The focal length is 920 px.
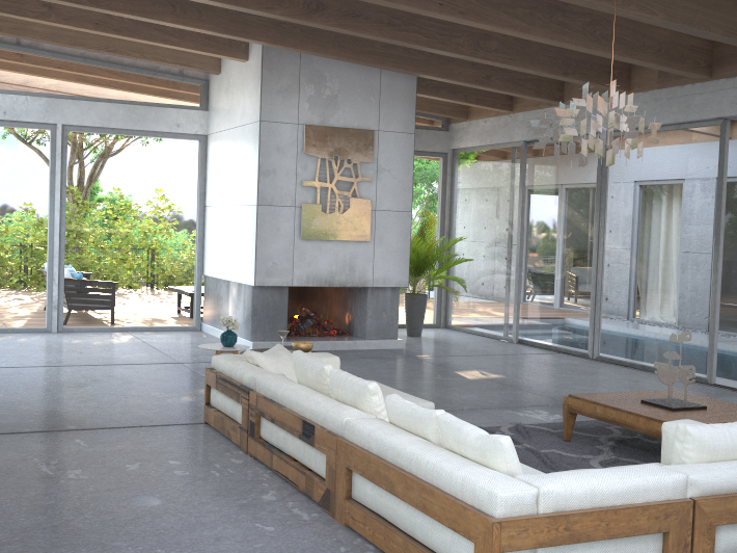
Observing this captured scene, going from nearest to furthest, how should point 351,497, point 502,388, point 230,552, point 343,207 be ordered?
point 230,552
point 351,497
point 502,388
point 343,207

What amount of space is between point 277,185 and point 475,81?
8.85ft

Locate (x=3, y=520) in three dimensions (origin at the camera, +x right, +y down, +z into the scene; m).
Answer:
(-1.78, 1.19, 4.40)

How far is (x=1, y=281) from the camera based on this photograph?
1139cm

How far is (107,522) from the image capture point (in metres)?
4.46

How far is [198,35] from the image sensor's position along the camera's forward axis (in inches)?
419

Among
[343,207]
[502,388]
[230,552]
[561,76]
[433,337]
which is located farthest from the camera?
[433,337]

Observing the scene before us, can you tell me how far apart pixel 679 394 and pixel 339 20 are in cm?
470

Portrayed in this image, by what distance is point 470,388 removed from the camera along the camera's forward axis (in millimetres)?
8876

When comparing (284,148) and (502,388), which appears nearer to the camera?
(502,388)

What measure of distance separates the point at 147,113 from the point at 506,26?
550 centimetres

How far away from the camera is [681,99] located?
9.99m

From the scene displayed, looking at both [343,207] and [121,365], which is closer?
[121,365]

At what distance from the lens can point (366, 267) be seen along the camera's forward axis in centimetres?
1130

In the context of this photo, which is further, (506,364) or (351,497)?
(506,364)

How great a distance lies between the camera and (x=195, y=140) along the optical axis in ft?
40.7

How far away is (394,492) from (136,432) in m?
2.83

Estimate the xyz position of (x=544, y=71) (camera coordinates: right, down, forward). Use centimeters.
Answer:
(190, -222, 1010)

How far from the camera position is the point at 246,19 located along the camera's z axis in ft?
32.1

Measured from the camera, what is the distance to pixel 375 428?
4467 mm

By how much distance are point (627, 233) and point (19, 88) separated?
25.1 feet

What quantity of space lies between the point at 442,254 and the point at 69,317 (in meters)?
5.19

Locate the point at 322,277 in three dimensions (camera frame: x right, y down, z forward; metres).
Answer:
(-0.56, 0.01, 11.03)
